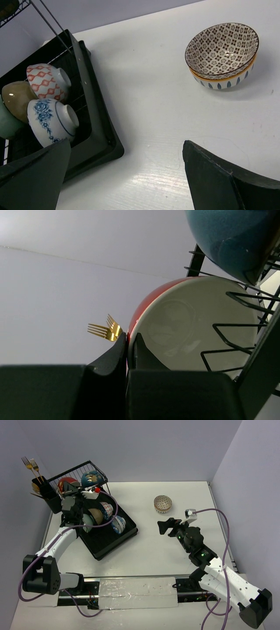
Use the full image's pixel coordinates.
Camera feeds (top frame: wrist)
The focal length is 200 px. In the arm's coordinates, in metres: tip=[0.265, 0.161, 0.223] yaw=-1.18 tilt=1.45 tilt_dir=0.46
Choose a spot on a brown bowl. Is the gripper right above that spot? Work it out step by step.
Brown bowl: at (17, 93)
Where the gripper would land: (192, 196)
Offset right in the picture ≈ -0.316 m
Offset up in the picture ≈ 0.213 m
Picture right, in the arm's axes = (cos(yaw), sin(yaw)) = (cos(-1.18), sin(-1.18)) = (0.381, -0.925)
Picture up, in the arm's axes = (-sin(yaw), cos(yaw)) = (0.925, 0.381)
Move = offset right × picture right + offset up × picture up = -0.316 × (0.381, -0.925) + 0.213 × (0.925, 0.381) = (0.077, 0.373) m
Goal = tip + move = (0.265, 0.161) + (0.077, 0.373) = (0.342, 0.534) m
Distance to move = √(0.077² + 0.373²) = 0.381 m
Lined up (within 0.02 m)? 0.381 ≥ 0.02, so no
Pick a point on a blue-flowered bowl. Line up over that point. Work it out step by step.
Blue-flowered bowl: at (50, 121)
Where the gripper would land: (192, 196)
Offset right in the picture ≈ -0.193 m
Offset up in the picture ≈ 0.113 m
Picture right, in the arm's axes = (cos(yaw), sin(yaw)) = (cos(-1.18), sin(-1.18)) = (0.381, -0.925)
Picture up, in the arm's axes = (-sin(yaw), cos(yaw)) = (0.925, 0.381)
Move = offset right × picture right + offset up × picture up = -0.193 × (0.381, -0.925) + 0.113 × (0.925, 0.381) = (0.031, 0.222) m
Goal = tip + move = (0.265, 0.161) + (0.031, 0.222) = (0.296, 0.383) m
Distance to move = √(0.031² + 0.222²) = 0.224 m
Lined up to begin with (within 0.02 m)? 0.224 ≥ 0.02, so no
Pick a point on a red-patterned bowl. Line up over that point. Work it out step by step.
Red-patterned bowl: at (45, 81)
Where the gripper would land: (192, 196)
Offset right in the picture ≈ -0.241 m
Offset up in the picture ≈ 0.226 m
Picture right, in the arm's axes = (cos(yaw), sin(yaw)) = (cos(-1.18), sin(-1.18)) = (0.381, -0.925)
Picture up, in the arm's axes = (-sin(yaw), cos(yaw)) = (0.925, 0.381)
Move = offset right × picture right + offset up × picture up = -0.241 × (0.381, -0.925) + 0.226 × (0.925, 0.381) = (0.117, 0.309) m
Goal = tip + move = (0.265, 0.161) + (0.117, 0.309) = (0.382, 0.470) m
Distance to move = √(0.117² + 0.309²) = 0.330 m
Lined up to begin with (within 0.02 m)? 0.330 ≥ 0.02, so no
